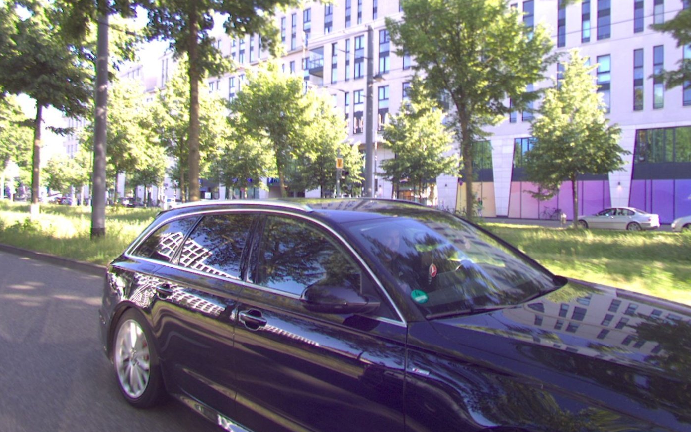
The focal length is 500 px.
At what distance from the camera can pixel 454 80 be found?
17927 millimetres

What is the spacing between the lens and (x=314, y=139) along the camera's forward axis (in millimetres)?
25267

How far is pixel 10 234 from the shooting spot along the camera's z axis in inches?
557

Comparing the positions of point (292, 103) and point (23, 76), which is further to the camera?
point (292, 103)

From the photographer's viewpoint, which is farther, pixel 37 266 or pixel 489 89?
pixel 489 89

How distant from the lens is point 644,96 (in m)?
35.5

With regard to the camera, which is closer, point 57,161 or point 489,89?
point 489,89

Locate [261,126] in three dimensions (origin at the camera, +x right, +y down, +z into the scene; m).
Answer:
(-4.34, -4.54, 25.57)

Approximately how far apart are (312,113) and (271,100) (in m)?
3.78

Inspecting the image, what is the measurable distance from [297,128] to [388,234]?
2263 centimetres

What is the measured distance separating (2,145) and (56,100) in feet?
170

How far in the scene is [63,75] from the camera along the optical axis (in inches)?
579

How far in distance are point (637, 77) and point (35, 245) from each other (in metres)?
39.2

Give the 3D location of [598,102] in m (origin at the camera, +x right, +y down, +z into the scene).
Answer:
(13.59, -5.92, 25.90)

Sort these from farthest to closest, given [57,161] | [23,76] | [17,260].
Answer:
[57,161] → [23,76] → [17,260]

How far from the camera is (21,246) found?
12514 millimetres

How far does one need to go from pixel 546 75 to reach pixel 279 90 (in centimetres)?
1196

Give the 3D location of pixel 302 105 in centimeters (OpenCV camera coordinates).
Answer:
(-216, -546, 2500)

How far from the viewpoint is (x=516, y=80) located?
18.8 m

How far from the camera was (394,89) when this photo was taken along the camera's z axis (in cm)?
4839

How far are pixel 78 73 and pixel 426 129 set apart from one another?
2360 cm

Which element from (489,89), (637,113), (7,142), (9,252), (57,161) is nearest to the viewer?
(9,252)

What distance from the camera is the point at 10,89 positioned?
1470 cm
